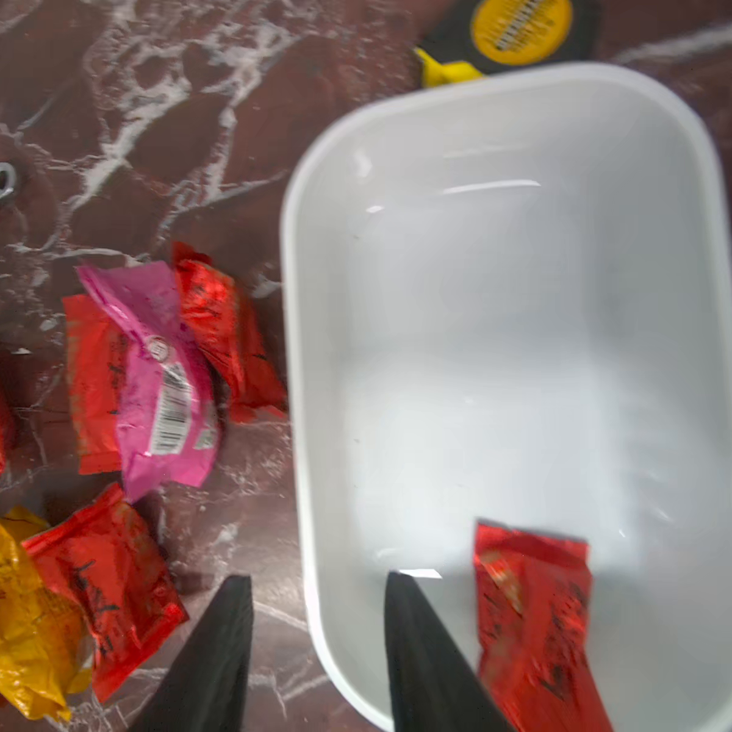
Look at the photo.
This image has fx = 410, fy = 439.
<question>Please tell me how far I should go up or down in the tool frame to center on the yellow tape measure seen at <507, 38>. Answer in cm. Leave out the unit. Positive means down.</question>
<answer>-12.8</answer>
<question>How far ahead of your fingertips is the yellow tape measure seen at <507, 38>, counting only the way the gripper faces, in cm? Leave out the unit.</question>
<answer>17.5</answer>
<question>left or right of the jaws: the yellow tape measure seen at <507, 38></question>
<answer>right</answer>
